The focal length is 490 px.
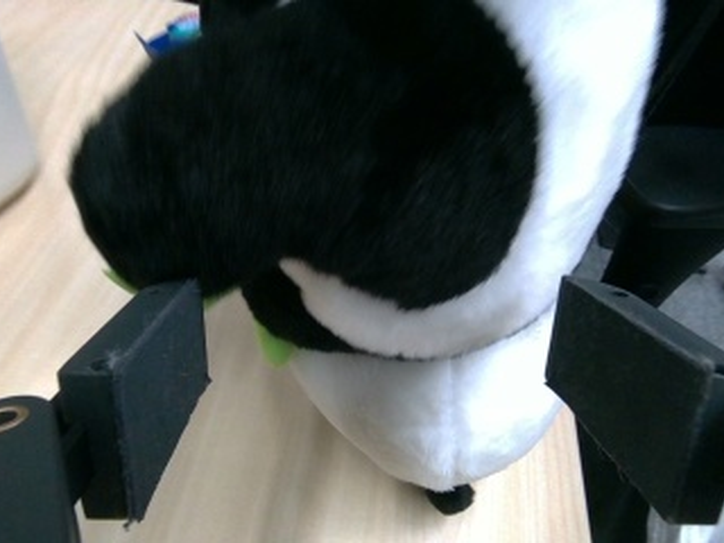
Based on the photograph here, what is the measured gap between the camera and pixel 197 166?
0.102 m

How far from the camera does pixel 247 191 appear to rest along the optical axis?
0.104m

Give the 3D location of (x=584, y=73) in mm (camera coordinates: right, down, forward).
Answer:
(45, -40, 101)

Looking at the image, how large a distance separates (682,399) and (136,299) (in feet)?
0.281

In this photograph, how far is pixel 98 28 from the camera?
0.391 metres

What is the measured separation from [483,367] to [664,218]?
27.0cm

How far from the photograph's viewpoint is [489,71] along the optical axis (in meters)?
0.100

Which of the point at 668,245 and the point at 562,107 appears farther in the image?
the point at 668,245

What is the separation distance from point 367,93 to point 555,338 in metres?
0.062

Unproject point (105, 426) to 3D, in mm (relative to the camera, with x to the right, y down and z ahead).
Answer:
(-35, 21, 64)

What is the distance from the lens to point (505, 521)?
22.8 cm

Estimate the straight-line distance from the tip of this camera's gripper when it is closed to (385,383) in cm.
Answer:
4.2

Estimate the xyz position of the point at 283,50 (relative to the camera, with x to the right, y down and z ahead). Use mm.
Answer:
(-16, -44, 98)

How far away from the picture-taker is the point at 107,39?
15.11 inches

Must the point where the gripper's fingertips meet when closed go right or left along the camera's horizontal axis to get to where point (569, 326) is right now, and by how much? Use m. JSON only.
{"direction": "right", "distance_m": 0.037}

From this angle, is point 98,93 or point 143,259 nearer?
point 143,259

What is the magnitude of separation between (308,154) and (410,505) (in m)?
0.181

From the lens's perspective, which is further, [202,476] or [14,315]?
[14,315]

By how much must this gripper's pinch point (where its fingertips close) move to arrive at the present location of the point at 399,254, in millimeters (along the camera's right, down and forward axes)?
(5, -11, -4)

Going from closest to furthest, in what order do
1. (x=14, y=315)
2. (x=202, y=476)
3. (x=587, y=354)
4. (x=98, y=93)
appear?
(x=587, y=354), (x=202, y=476), (x=14, y=315), (x=98, y=93)

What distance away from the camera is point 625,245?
431mm

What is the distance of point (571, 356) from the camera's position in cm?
9.7

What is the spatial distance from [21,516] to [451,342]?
101mm

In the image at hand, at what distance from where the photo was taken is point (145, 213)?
105mm

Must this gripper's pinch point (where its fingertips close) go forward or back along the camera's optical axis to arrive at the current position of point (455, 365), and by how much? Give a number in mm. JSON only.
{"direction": "forward", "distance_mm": 29}

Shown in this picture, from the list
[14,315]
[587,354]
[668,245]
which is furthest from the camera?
[668,245]

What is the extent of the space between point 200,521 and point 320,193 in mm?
166
